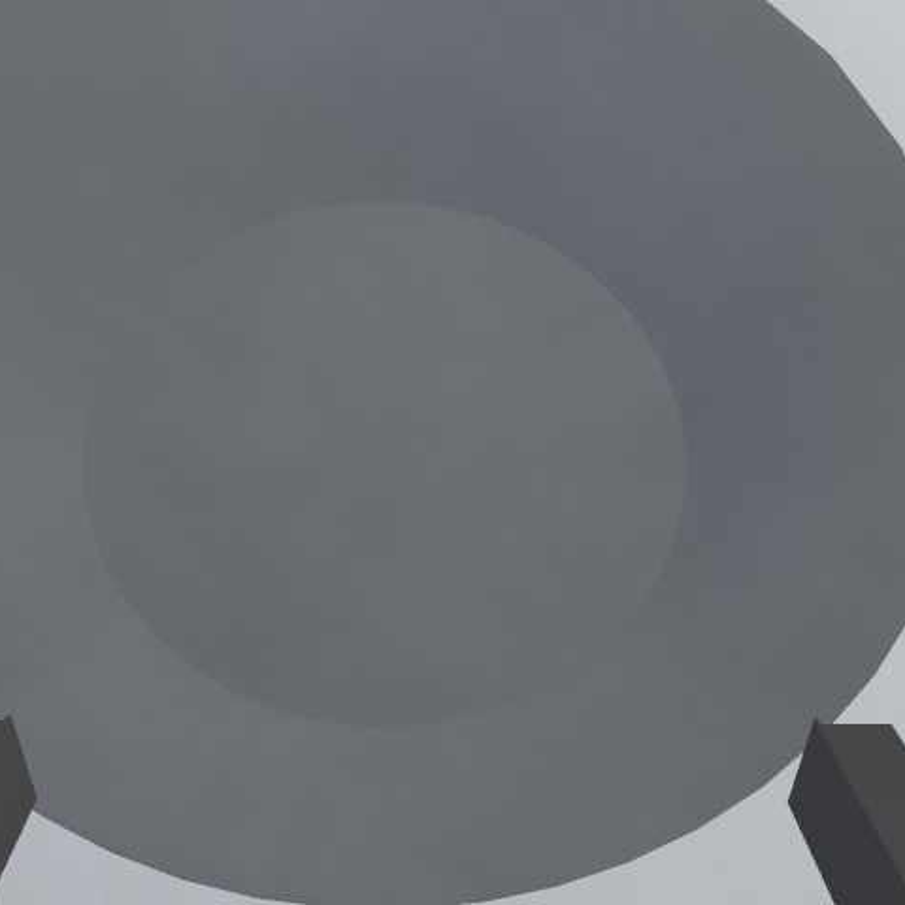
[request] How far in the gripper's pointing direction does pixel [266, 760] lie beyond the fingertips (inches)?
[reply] Around 2.4 inches
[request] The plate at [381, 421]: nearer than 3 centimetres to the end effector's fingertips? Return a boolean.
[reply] False
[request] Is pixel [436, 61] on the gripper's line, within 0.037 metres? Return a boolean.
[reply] False
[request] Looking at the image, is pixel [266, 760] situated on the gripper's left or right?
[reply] Left
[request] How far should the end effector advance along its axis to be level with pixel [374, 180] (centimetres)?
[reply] Around 6.9 centimetres
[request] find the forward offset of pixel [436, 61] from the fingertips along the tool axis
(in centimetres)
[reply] Around 6.3 centimetres
